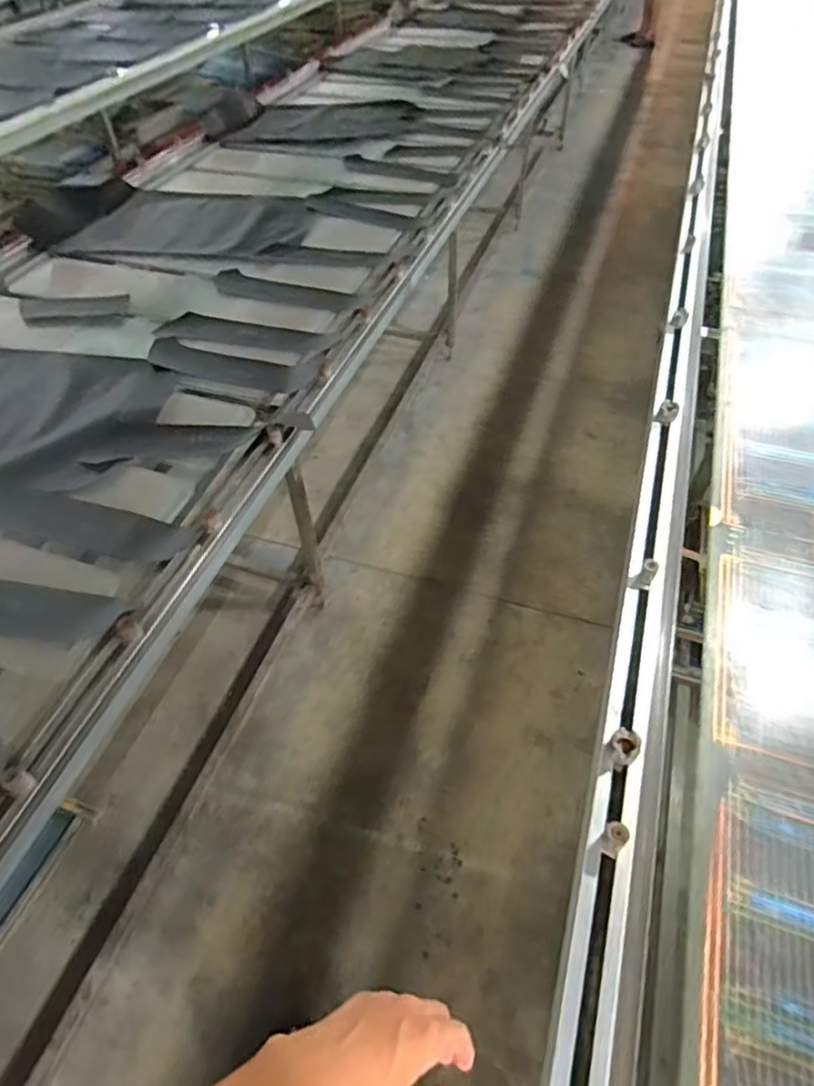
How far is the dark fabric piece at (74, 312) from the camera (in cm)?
151.6
